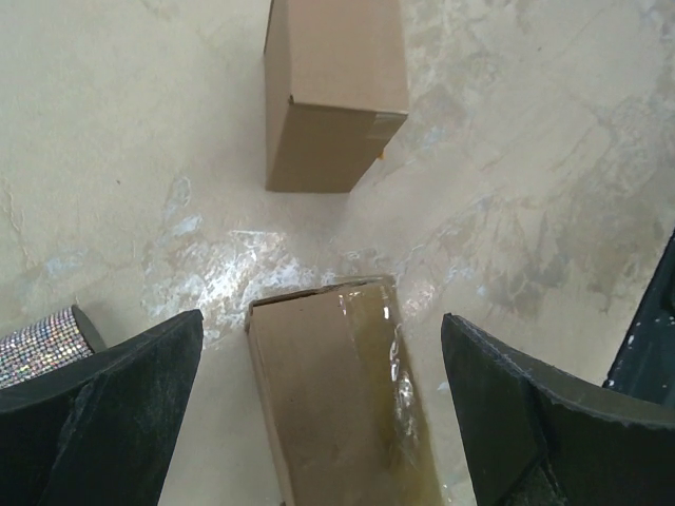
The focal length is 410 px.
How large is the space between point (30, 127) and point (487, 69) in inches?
13.82

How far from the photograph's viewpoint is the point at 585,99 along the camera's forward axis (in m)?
0.385

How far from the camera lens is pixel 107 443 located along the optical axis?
87 millimetres

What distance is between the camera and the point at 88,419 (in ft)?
0.264

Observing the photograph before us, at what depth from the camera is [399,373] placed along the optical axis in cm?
17.0

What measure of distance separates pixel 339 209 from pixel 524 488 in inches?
8.98

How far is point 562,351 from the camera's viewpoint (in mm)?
314

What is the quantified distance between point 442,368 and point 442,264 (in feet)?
0.245

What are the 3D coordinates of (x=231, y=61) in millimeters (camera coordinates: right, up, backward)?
(-83, 142, -299)

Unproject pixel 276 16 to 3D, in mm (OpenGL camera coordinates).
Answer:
(-39, 138, -234)

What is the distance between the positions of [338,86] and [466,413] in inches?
6.06

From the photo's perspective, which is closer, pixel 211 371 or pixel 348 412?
pixel 348 412

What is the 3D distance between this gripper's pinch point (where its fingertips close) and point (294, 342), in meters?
0.021

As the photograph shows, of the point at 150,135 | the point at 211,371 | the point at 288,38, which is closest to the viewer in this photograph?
the point at 288,38

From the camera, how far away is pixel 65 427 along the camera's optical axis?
0.074m

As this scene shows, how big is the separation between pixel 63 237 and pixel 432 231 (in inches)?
9.57

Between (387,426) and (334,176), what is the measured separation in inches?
6.29

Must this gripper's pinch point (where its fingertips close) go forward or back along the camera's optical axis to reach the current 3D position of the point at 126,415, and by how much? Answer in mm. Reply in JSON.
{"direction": "back", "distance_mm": 54}

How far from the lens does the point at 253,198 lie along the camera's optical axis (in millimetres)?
279

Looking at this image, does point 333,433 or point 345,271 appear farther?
point 345,271

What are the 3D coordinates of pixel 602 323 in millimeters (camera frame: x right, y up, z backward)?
(209, -54, -330)

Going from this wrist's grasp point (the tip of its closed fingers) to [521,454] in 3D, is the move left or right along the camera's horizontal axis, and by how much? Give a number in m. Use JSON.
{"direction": "right", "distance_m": 0.045}

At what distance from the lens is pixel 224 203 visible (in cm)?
27.3

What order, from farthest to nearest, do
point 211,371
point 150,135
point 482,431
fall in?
point 150,135 → point 211,371 → point 482,431

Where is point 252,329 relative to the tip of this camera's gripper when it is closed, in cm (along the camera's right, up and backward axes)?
(-2.9, -0.5, -2.0)

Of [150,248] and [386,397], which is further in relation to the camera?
[150,248]

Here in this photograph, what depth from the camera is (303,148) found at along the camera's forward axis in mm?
226
